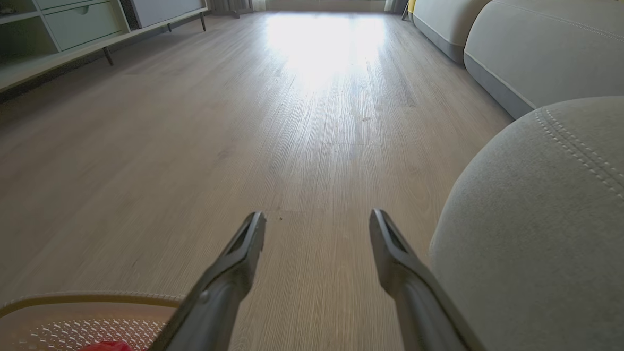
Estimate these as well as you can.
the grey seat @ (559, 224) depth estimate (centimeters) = 17.4
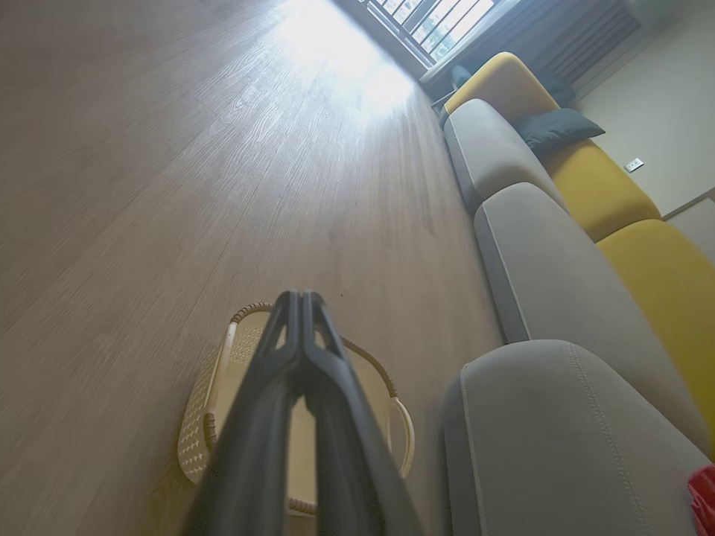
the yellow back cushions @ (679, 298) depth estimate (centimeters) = 149.2
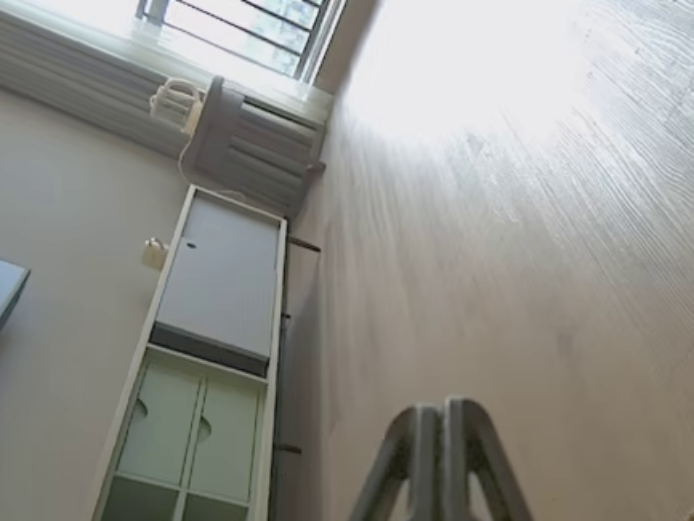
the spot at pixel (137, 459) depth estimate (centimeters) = 169.9
